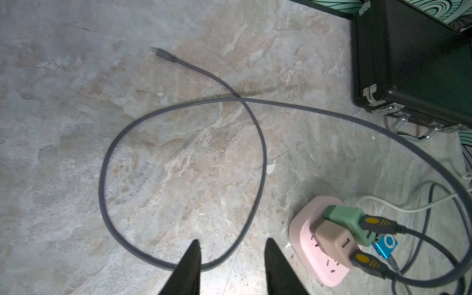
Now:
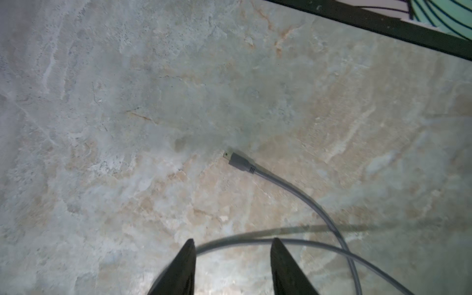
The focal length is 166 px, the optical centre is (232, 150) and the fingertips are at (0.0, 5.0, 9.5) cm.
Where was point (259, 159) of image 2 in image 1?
[178, 55]
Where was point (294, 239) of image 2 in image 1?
[212, 102]
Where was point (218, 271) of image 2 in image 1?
[163, 130]
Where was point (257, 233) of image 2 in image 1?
[186, 102]
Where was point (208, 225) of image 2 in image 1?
[149, 100]
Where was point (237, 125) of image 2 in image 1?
[158, 34]
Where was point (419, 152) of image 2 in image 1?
[277, 49]
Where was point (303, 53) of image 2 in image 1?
out of view
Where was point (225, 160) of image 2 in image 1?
[154, 56]
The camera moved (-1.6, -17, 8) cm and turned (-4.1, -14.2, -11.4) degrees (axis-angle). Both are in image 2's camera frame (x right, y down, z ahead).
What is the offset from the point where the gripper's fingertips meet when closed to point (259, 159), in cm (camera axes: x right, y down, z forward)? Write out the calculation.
Same point in image 1: (178, 55)
Lens distortion: small, but non-square pixels can throw off triangulation
Estimated depth ≈ 17.1 cm
Right of the camera ≈ 2.7 cm
Down from the camera ≈ 0.8 cm
Offset = (right, down, depth) - fingertips = (2.7, 0.8, 17.1) - (0.0, 5.0, 9.5) = (2.7, -4.2, 7.6) cm
Would closing now pinch that exact spot? no
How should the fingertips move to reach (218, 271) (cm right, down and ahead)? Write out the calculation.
Same point in image 1: (163, 130)
Lens distortion: small
Without the rotation = (163, 130) rotated by (4.1, 14.2, 11.4) degrees = (213, 111)
Disparity in y = 111 - 271 = -160 px
Pixels from centre = 111 - 150 = -39 px
Depth = (focal length × move down - pixels from centre × move ahead) / disparity = (166 × (-17) - (-39) × 8) / (-160) = (-2822 - (-312)) / (-160) = -2510 / (-160) = 15.7 cm
Right of the camera ≈ -1.3 cm
Down from the camera ≈ 10.7 cm
Offset = (right, down, depth) - fingertips = (-1.3, 10.7, 15.7) - (0.0, 5.0, 9.5) = (-1.3, 5.7, 6.2) cm
Would closing now pinch that exact spot? no
